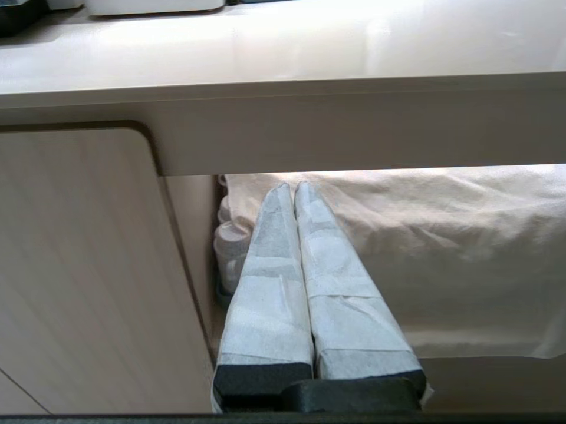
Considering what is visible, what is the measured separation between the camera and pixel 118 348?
2.116 ft

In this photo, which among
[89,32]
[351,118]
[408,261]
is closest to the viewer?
[351,118]

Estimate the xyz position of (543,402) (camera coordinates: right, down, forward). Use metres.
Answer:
(0.564, 0.415, 0.861)

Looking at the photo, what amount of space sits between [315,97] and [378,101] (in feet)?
0.190

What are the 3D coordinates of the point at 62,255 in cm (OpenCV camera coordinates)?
(-28.2, 5.6, 47.5)

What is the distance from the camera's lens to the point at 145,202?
421mm

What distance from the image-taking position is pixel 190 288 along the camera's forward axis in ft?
1.780

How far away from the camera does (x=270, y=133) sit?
1.243 feet

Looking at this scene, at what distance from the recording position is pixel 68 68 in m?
0.378

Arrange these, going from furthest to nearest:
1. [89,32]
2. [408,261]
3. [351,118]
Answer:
[408,261]
[89,32]
[351,118]

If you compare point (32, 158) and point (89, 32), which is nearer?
point (32, 158)

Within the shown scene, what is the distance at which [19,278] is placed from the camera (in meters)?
0.503

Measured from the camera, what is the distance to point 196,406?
81.1 cm

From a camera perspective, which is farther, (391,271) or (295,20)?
(391,271)

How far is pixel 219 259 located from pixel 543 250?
53.6 cm

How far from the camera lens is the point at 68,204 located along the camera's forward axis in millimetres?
416

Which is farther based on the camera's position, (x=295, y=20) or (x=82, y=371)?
(x=82, y=371)

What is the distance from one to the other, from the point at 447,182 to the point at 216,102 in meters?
0.481

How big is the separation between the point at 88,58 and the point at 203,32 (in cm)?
13.2

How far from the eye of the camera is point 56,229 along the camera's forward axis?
0.443 meters

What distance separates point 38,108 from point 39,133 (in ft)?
0.079

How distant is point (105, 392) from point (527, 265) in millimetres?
832

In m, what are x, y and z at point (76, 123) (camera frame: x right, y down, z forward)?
(-0.198, -0.085, 0.360)
